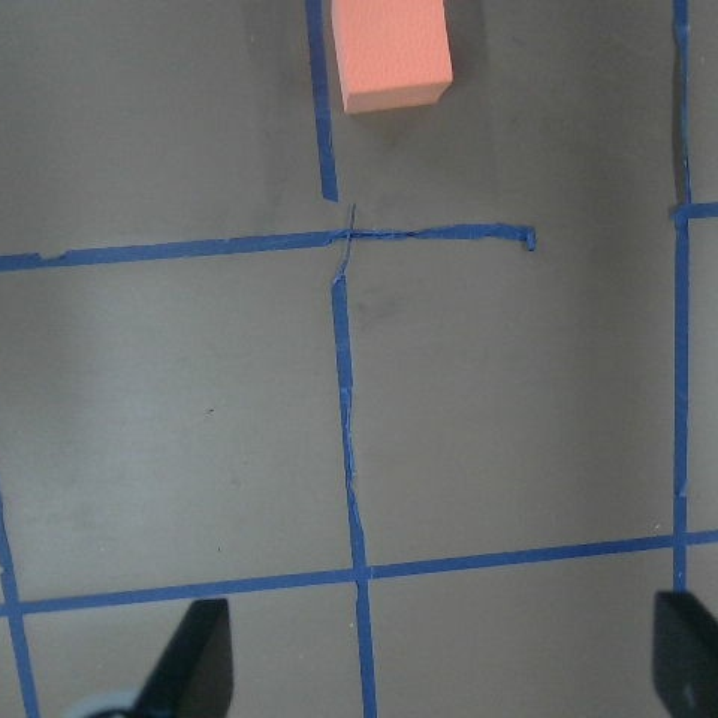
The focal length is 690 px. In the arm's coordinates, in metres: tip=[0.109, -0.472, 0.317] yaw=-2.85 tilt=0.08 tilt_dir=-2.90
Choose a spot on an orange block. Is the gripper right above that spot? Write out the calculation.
Orange block: at (394, 60)
Where the gripper would land: (369, 395)
Error right in the image: about 0.016 m
Error up in the image: about 0.200 m
Image right, in the arm's axes = (cos(yaw), sin(yaw)) = (cos(-2.85), sin(-2.85)) = (-0.958, -0.287)
Image up, in the arm's axes = (-sin(yaw), cos(yaw)) = (0.287, -0.958)
Move = error right * image right + error up * image up = 0.016 * (-0.958, -0.287) + 0.200 * (0.287, -0.958) = (0.042, -0.196) m
New position = tip + move = (0.109, -0.472) + (0.042, -0.196) = (0.151, -0.668) m
Length of the move = sqrt(0.042^2 + (-0.196)^2) = 0.200 m
Lined up (within 0.02 m)? 0.200 >= 0.02, so no
